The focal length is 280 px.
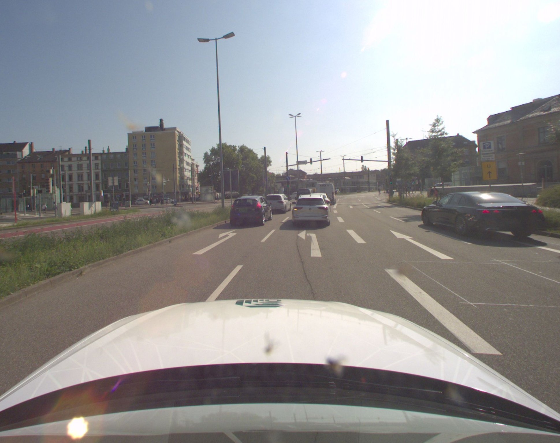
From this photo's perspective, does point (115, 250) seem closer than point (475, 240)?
Yes

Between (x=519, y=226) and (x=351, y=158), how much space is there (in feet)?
104

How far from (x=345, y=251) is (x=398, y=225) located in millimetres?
6423

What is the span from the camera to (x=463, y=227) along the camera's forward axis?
10034 millimetres

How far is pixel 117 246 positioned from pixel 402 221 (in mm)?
13008

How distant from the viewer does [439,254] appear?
23.9 ft

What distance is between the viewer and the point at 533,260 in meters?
6.61

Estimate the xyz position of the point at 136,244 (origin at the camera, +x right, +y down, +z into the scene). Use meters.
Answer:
(-4.00, 0.62, 7.51)

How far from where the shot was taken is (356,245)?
27.6 ft

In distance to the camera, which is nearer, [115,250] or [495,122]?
[115,250]

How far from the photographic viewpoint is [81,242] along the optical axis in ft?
20.9

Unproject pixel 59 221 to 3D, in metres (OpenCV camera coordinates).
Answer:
(-15.24, 0.04, 18.11)

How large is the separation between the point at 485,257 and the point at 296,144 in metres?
42.1

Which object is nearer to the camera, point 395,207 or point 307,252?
point 307,252

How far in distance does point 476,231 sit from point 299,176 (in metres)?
38.8

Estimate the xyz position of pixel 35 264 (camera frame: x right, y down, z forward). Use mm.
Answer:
(-4527, 795, 4884)

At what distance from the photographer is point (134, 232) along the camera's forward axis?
8249 mm

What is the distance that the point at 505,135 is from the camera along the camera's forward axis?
48893 mm

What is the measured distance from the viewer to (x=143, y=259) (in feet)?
21.8

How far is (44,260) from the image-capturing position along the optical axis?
5.22 meters

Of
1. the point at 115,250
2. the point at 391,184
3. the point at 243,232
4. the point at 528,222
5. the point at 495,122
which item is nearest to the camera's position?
the point at 115,250

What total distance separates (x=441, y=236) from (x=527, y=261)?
3.31 m

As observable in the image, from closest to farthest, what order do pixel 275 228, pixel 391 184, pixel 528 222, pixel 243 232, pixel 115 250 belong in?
pixel 115 250 → pixel 528 222 → pixel 243 232 → pixel 275 228 → pixel 391 184
